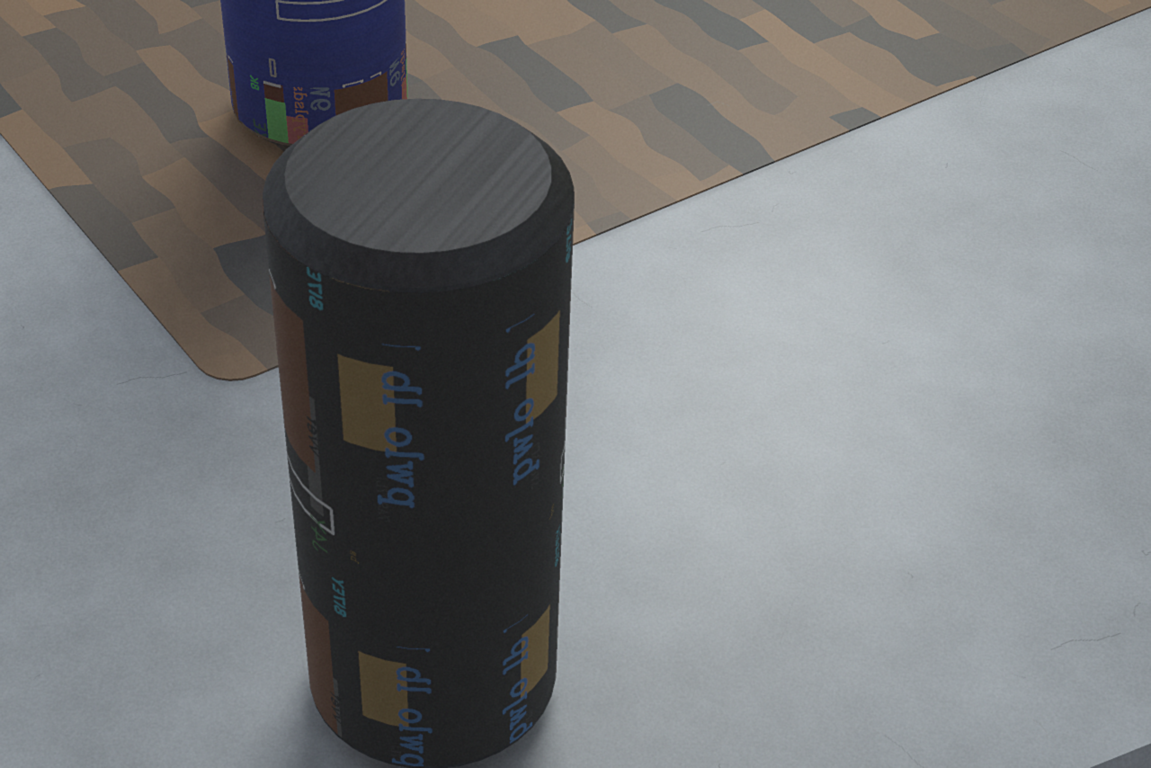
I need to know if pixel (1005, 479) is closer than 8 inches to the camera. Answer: Nope.
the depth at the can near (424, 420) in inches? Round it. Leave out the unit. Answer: 12
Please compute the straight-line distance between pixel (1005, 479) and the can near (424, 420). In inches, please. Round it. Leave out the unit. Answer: 8
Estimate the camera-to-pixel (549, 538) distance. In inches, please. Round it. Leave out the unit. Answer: 14
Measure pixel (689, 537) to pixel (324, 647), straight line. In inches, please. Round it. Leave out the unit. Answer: 4
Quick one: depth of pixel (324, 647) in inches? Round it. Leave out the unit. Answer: 15
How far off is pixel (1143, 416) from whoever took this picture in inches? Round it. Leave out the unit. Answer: 19
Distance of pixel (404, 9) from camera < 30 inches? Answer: Yep.
